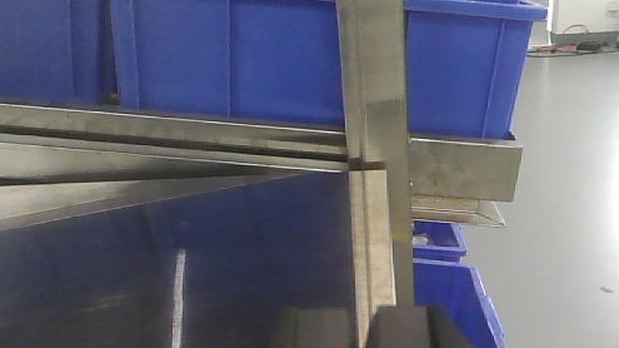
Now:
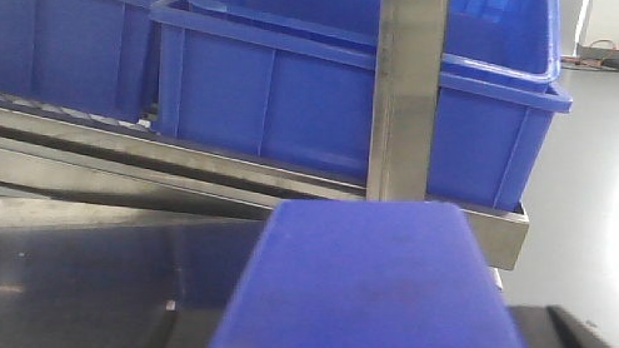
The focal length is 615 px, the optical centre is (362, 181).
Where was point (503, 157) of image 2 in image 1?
[485, 79]
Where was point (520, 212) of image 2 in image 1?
[512, 138]
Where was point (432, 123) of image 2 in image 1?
[403, 41]
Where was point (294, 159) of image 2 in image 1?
[267, 115]
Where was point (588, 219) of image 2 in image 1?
[588, 192]
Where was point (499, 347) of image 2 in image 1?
moved
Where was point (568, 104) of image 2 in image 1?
[544, 9]
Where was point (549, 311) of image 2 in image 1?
on the gripper
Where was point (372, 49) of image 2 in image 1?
out of view
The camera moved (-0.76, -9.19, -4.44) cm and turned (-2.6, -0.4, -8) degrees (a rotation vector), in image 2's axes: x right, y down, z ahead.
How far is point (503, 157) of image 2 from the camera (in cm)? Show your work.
Same point in image 1: (485, 79)
Lens distortion: small
Without the rotation = (485, 79) rotated by (2.6, 0.4, 8) degrees = (506, 69)
Shift in y = 69 - 157 = -88 px
Pixels from centre = 69 - 181 = -112 px
Depth = (focal length * move down - pixels from centre * move ahead) / shift = (615 * (-9.19) - (-112) * (-4.44)) / (-88) = (-5651.85 - 497.28) / (-88) = -6149.13 / (-88) = 69.9 cm
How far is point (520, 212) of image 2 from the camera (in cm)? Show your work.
Same point in image 1: (512, 138)
Lens distortion: small
Without the rotation = (512, 138) rotated by (2.6, 0.4, 8) degrees = (524, 132)
Shift in y = 132 - 212 = -80 px
Pixels from centre = 132 - 181 = -49 px
Depth = (focal length * move down - pixels from centre * move ahead) / shift = (615 * (-9.19) - (-49) * (-4.44)) / (-80) = (-5651.85 - 217.56) / (-80) = -5869.41 / (-80) = 73.4 cm
